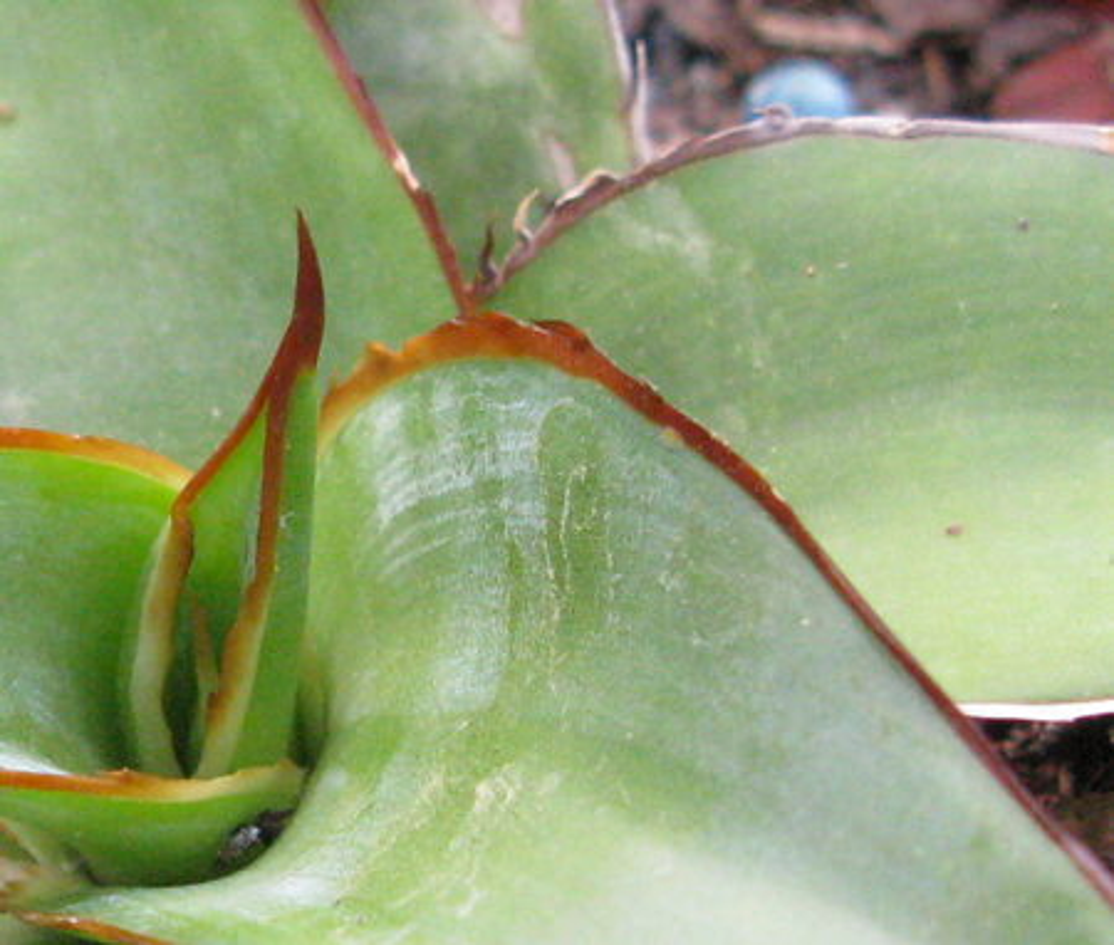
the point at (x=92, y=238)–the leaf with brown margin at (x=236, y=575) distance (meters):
0.05
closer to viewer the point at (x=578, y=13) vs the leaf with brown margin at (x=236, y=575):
leaf with brown margin at (x=236, y=575)
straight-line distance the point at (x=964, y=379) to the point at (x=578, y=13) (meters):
0.08
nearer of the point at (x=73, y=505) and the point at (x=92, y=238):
point at (x=73, y=505)
